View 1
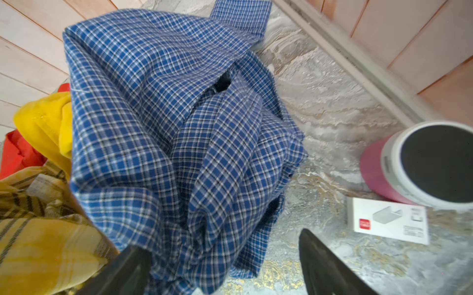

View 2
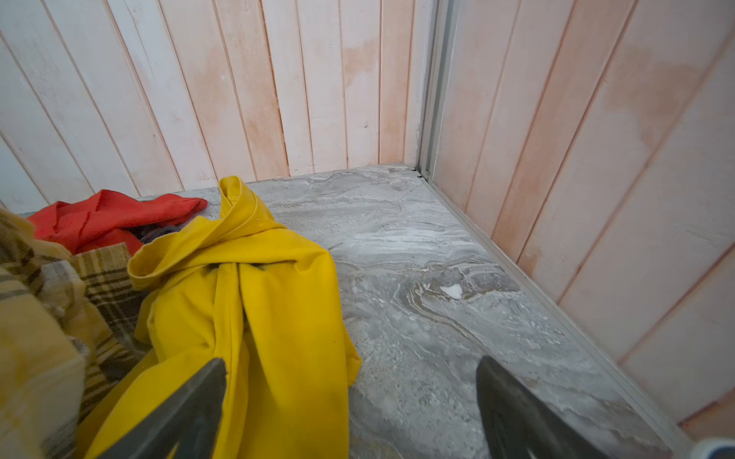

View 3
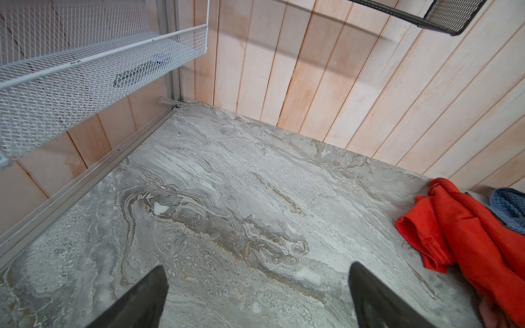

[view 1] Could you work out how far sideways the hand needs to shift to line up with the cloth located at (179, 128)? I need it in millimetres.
Left 35 mm
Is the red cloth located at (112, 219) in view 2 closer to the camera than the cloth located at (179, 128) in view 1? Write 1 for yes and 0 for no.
0
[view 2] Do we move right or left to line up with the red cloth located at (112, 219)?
Left
